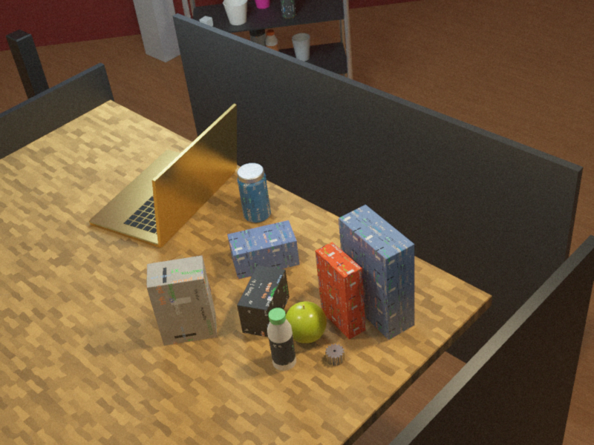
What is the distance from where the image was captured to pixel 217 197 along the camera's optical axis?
1952mm

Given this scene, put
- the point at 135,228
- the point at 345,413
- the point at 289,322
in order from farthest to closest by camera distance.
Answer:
the point at 135,228, the point at 289,322, the point at 345,413

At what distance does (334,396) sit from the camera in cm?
146.5

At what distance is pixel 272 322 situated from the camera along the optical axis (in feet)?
4.763

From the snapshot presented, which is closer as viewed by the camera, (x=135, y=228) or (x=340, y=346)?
(x=340, y=346)

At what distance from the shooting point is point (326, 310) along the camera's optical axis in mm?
1603

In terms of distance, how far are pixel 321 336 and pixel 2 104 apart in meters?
2.662

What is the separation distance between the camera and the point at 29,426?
1.478 m

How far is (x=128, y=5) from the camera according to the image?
4023mm

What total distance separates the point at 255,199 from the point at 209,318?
13.78 inches

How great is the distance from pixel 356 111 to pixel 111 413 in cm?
98.8

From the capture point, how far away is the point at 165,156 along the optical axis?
6.841 ft

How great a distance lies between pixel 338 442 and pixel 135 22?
3.152m

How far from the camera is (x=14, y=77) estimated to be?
3896mm

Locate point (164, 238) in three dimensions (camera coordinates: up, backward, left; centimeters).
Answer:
(-3.6, -182.0, 29.7)

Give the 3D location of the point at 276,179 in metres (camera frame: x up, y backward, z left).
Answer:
(0.133, -2.499, 0.063)

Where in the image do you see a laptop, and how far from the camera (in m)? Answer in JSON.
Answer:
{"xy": [174, 186], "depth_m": 1.766}

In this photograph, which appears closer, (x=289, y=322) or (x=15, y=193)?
(x=289, y=322)
